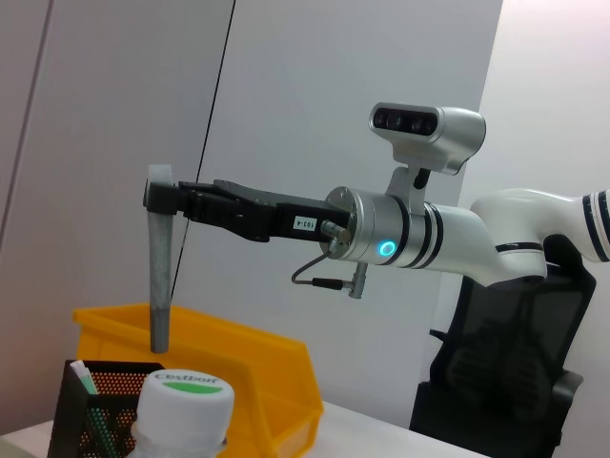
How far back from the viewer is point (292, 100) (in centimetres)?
89.2

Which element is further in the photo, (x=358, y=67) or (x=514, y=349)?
(x=514, y=349)

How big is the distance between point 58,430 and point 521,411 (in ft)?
6.84

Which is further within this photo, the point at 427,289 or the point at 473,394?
the point at 473,394

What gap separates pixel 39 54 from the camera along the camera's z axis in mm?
524

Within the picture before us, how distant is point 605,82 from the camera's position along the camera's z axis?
2307mm

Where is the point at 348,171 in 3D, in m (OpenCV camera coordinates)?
(0.075, -0.091, 0.869)

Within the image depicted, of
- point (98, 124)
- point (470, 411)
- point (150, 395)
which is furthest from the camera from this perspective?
point (470, 411)

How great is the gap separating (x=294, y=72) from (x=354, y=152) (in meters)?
0.16

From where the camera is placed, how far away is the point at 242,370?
474 mm

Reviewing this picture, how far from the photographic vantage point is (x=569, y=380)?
6.106 feet

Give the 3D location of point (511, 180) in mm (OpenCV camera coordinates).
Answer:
(876, -209, 2400)

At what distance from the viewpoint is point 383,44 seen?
2.826ft

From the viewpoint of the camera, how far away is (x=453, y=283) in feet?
8.55

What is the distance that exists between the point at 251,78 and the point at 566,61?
6.218ft

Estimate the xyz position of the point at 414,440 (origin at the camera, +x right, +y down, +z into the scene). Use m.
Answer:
(0.149, 0.268, 0.751)

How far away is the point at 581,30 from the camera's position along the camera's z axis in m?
2.34

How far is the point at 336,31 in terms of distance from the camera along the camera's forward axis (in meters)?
0.88

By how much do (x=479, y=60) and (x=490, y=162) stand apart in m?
1.69

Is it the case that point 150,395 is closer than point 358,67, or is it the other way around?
point 150,395

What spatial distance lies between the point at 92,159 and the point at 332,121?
0.38 meters

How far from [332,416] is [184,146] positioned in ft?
1.42

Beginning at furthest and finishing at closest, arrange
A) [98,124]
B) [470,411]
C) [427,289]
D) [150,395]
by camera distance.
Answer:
[470,411], [427,289], [98,124], [150,395]
